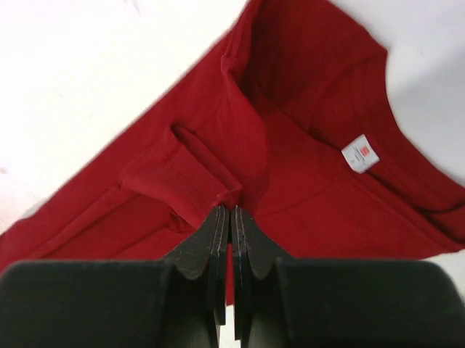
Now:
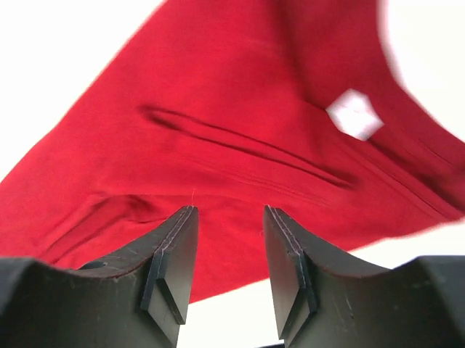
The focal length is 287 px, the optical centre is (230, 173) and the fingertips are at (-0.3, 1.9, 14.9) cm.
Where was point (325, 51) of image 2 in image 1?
[335, 102]
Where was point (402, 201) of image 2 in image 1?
[402, 229]
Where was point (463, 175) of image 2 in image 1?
[455, 209]
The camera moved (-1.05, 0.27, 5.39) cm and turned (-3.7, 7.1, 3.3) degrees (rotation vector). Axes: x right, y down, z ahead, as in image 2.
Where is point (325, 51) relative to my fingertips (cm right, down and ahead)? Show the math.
In image 1: (335, 102)
Lens distortion: small
With the camera's turn undone = (335, 102) rotated by (3.7, -7.1, -3.3) degrees = (293, 80)
Disparity in x = 293 − 325 = -32 px
Pixels from centre = 293 − 230 = 63 px
Depth = (focal length × move right − pixels from centre × move ahead) ÷ disparity = (287 × (-1.05) − 63 × 5.39) ÷ (-32) = (-301.35 − 339.57) ÷ (-32) = -640.92 ÷ (-32) = 20.0 cm
Right of the camera = (x − centre x) × depth ÷ focal length = (325 − 230) × 20.0 ÷ 287 = 6.6 cm
Down from the camera = (y − centre y) × depth ÷ focal length = (51 − 173) × 20.0 ÷ 287 = -8.5 cm
Offset = (right, down, depth) − fingertips = (6.6, -8.5, 20.0) − (-0.3, 1.9, 14.9) = (6.9, -10.4, 5.1) cm
Between the fingers? no
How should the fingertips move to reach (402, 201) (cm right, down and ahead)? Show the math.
In image 1: (402, 229)
Lens distortion: small
With the camera's turn undone = (402, 229) rotated by (3.7, -7.1, -3.3) degrees = (358, 199)
Disparity in x = 358 − 402 = -44 px
Pixels from centre = 358 − 230 = 128 px
Depth = (focal length × move right − pixels from centre × move ahead) ÷ disparity = (287 × (-1.05) − 128 × 5.39) ÷ (-44) = (-301.35 − 689.92) ÷ (-44) = -991.27 ÷ (-44) = 22.5 cm
Right of the camera ≈ 13.6 cm
Down from the camera ≈ 2.3 cm
Offset = (right, down, depth) − fingertips = (13.6, 2.3, 22.5) − (-0.3, 1.9, 14.9) = (13.9, 0.4, 7.6) cm
Between the fingers? no
